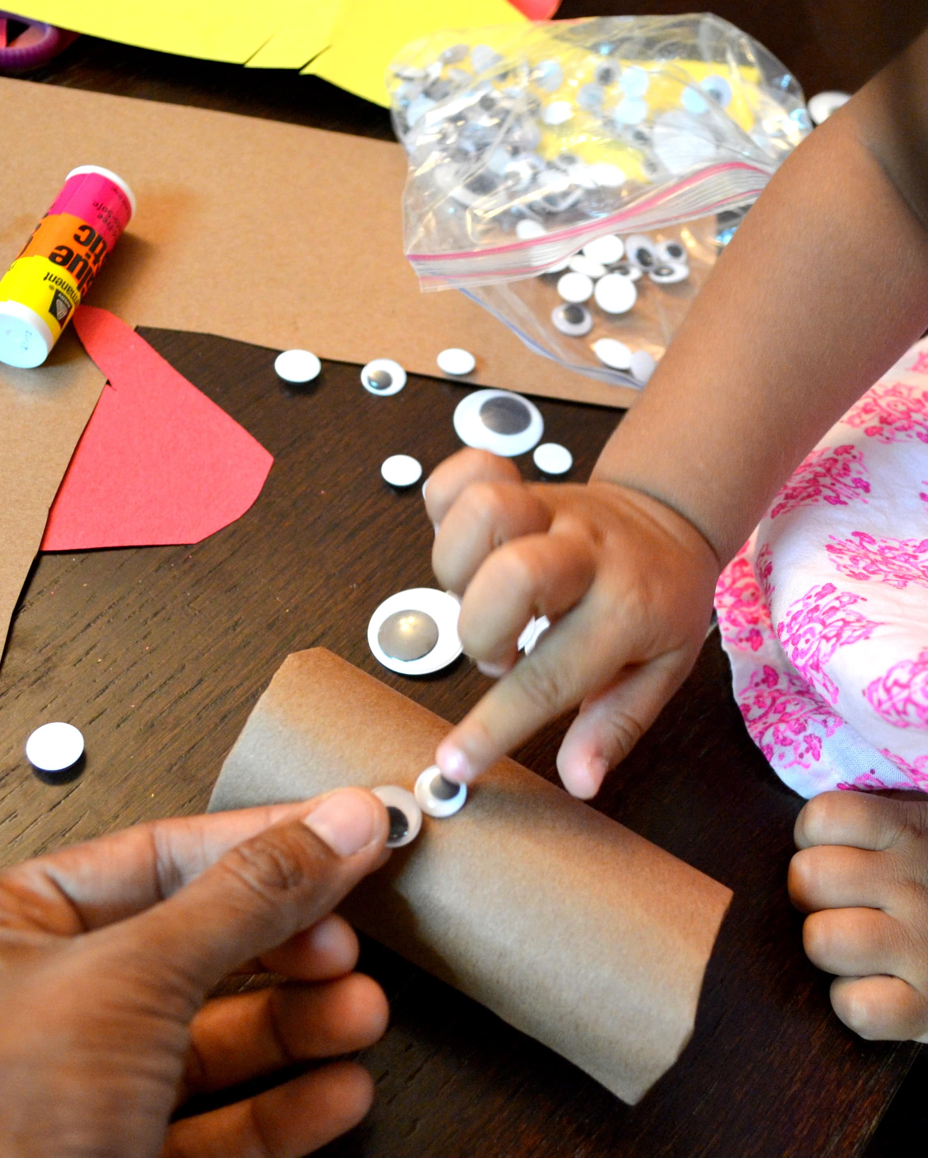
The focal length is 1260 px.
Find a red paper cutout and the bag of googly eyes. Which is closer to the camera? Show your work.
Red paper cutout: at (151, 454), depth: about 30.6 cm
Bag of googly eyes: at (589, 171), depth: about 37.0 cm
Comparison: 30.6 < 37.0
Answer: red paper cutout
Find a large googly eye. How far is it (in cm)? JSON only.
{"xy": [416, 631], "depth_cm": 28.6}
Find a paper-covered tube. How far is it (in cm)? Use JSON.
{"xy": [497, 880], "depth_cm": 23.2}
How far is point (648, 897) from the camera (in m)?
0.23
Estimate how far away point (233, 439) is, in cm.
31.0
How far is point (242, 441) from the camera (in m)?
0.31
